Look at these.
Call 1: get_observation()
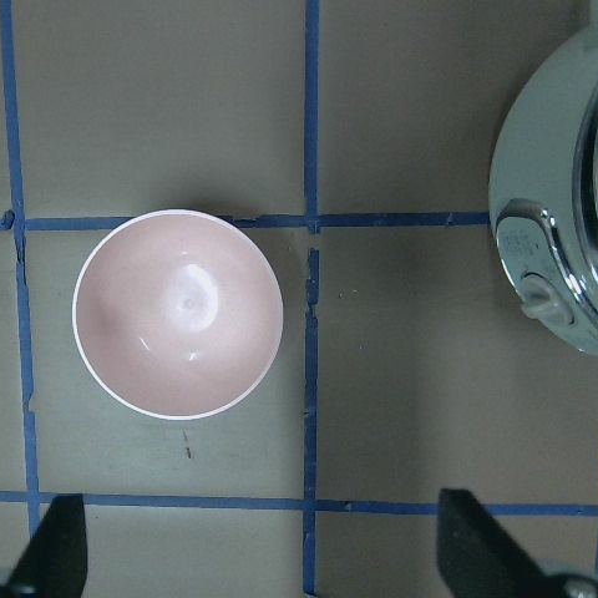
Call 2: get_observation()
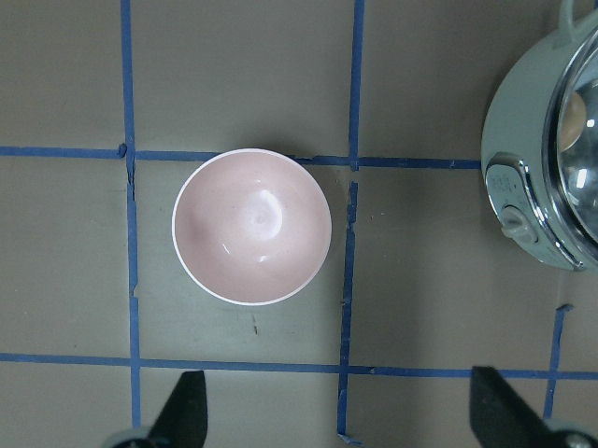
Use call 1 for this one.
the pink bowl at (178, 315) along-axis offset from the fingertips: 310 millimeters
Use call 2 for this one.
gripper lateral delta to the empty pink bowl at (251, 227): left by 67 millimeters
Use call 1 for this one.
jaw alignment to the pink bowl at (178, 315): left by 40 millimeters / up by 13 millimeters
